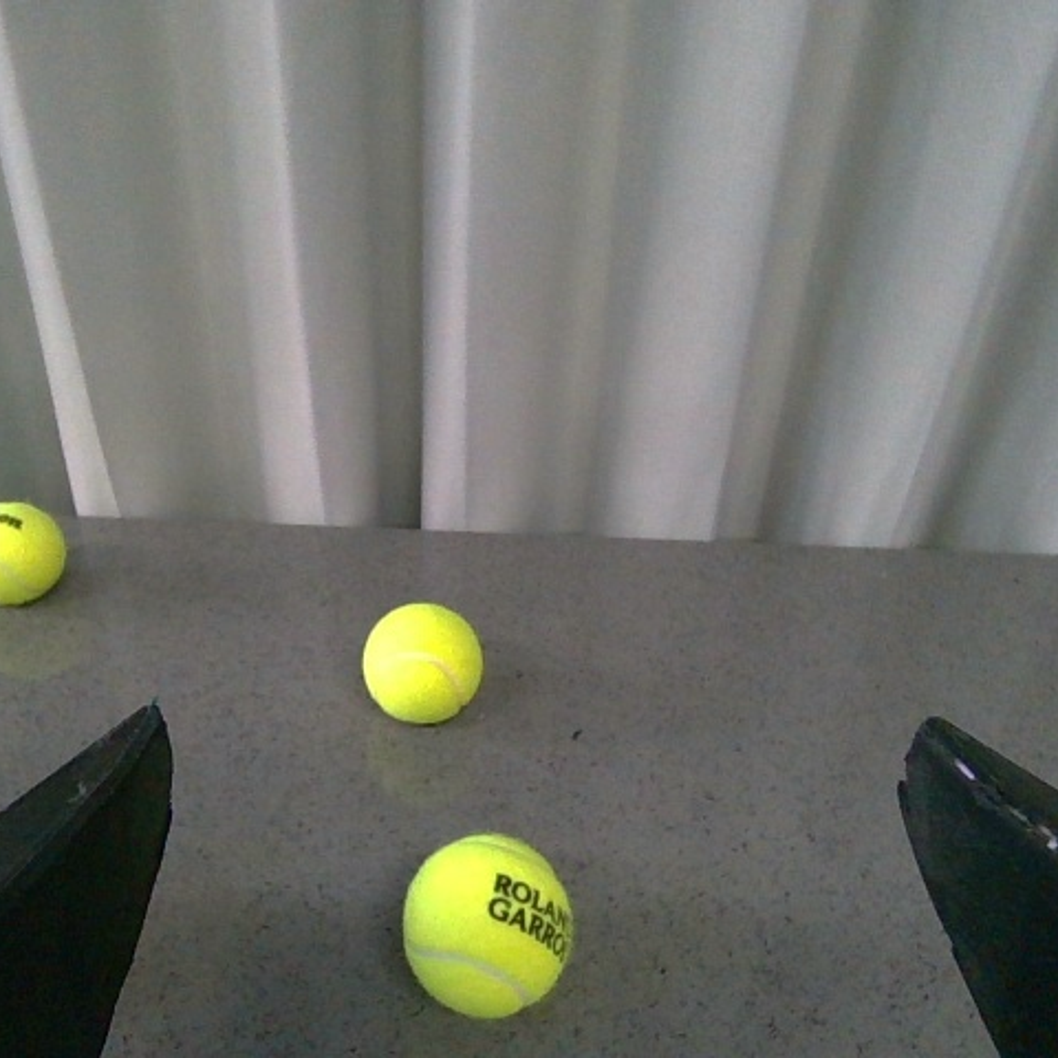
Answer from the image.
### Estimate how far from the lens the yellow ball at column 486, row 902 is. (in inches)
It's about 12.9 in away.

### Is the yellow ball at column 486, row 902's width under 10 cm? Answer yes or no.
yes

